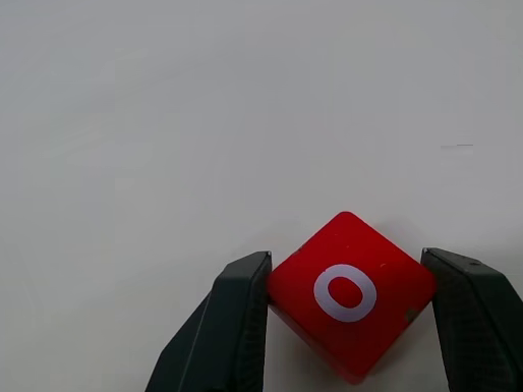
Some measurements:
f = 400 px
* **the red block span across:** 3.0 cm
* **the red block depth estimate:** 9.2 cm
